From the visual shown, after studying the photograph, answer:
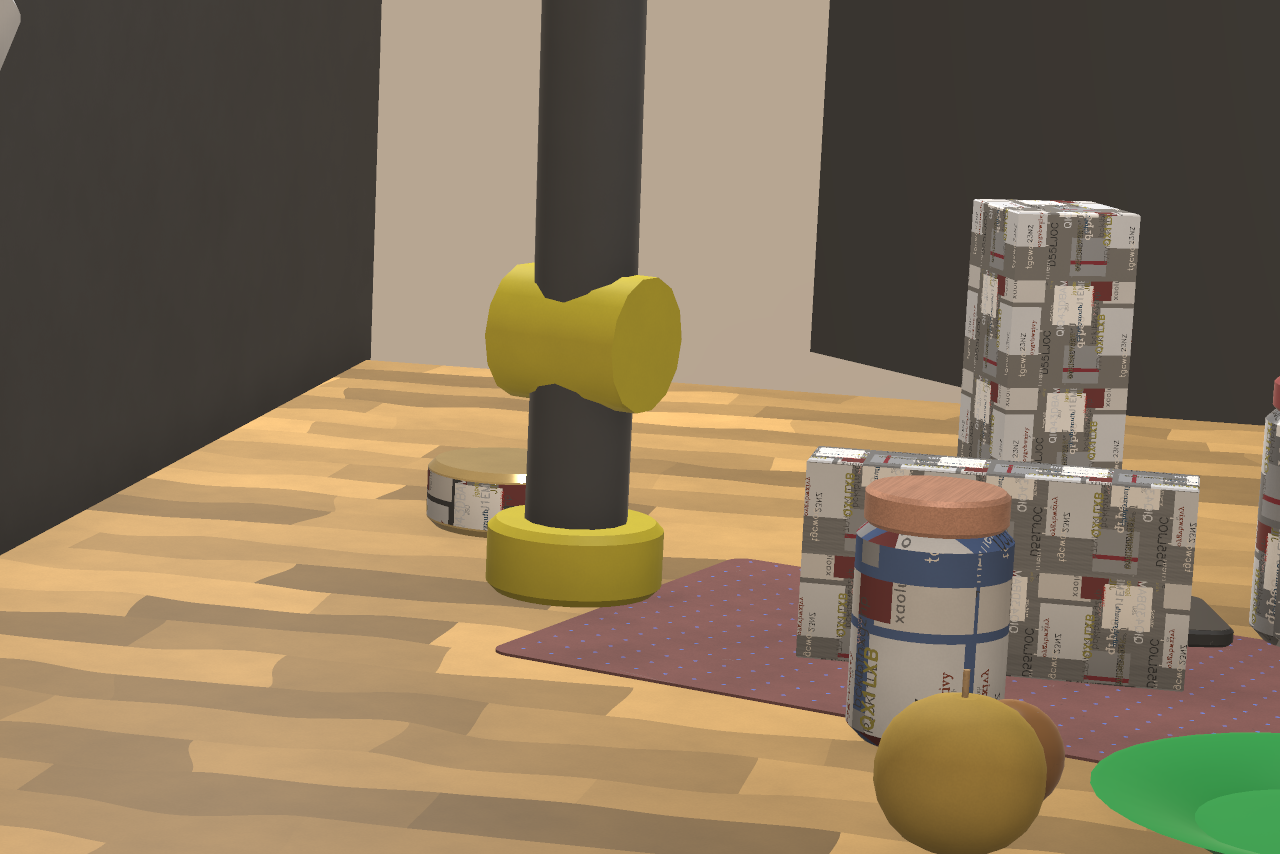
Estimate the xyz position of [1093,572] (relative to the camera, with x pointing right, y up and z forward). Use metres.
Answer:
(0.200, -0.064, 1.354)

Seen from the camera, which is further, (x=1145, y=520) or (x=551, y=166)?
(x=551, y=166)

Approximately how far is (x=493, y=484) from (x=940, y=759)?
559mm

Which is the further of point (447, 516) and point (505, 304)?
point (447, 516)

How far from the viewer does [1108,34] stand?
626.9 centimetres

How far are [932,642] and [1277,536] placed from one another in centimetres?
28.4

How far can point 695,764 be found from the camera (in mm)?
1212

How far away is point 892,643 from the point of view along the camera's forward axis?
1228 mm

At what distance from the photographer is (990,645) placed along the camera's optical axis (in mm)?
1232

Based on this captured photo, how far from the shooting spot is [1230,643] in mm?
1444

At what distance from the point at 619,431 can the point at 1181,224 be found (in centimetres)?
480.7

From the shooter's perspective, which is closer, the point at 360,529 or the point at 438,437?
the point at 360,529

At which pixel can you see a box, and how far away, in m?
(1048, 332), 1.617 m

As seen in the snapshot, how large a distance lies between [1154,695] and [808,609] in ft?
0.52

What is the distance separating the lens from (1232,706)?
52.56 inches

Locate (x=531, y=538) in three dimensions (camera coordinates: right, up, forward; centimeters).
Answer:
(-5.2, -5.3, 145.9)

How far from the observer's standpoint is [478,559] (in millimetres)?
1563

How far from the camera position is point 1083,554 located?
4.441 ft
